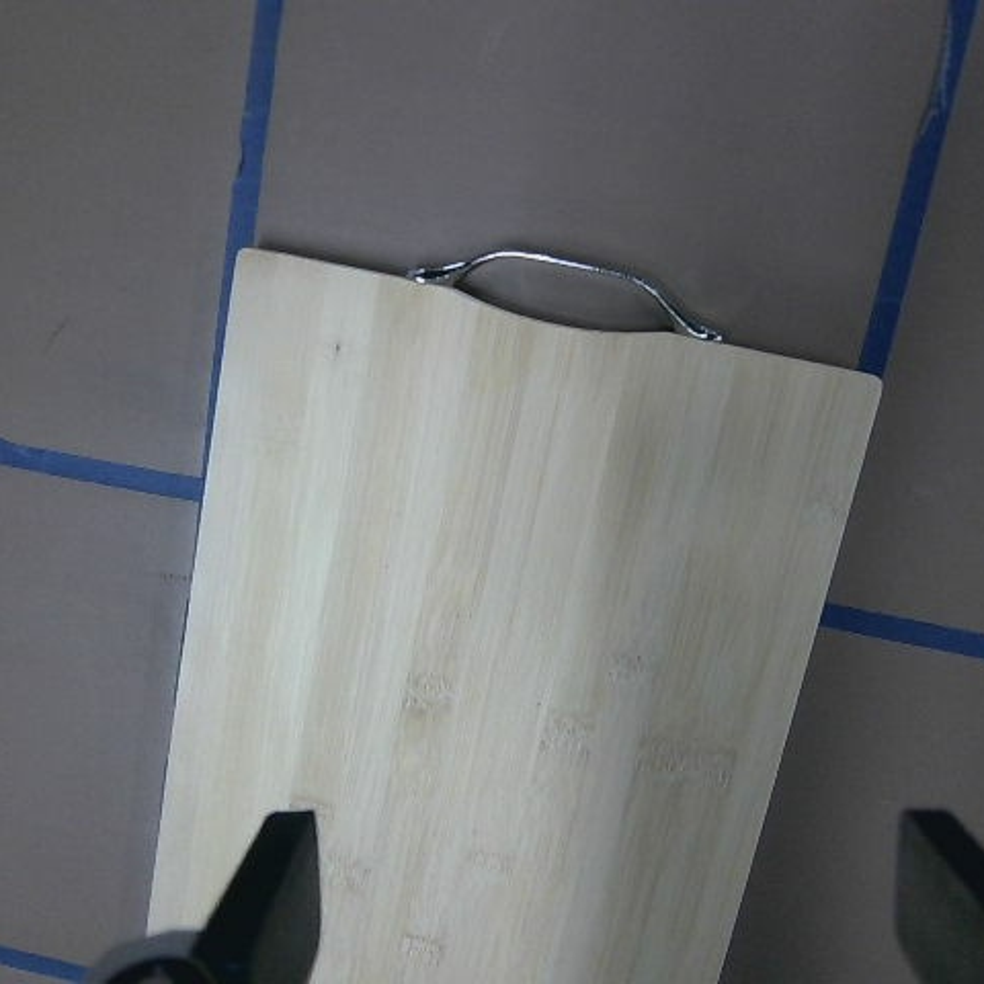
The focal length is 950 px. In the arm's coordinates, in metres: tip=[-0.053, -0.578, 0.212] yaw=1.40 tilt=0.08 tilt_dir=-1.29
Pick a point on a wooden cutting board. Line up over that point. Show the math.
Wooden cutting board: pixel (517, 554)
Where the gripper would land: (603, 566)
Gap right in the image ~ -0.032 m
Gap up in the image ~ 0.005 m
Image right, in the arm's axes = (cos(yaw), sin(yaw)) = (cos(1.40), sin(1.40)) = (0.170, 0.985)
Image up, in the arm's axes = (-sin(yaw), cos(yaw)) = (-0.985, 0.170)
Move = gap right * image right + gap up * image up = -0.032 * (0.170, 0.985) + 0.005 * (-0.985, 0.170) = (-0.010, -0.031) m
Goal = tip + move = (-0.053, -0.578) + (-0.010, -0.031) = (-0.063, -0.609) m
Length of the move = sqrt((-0.010)**2 + (-0.031)**2) = 0.033 m
Already lined up (within 0.02 m)? 0.033 >= 0.02, so no
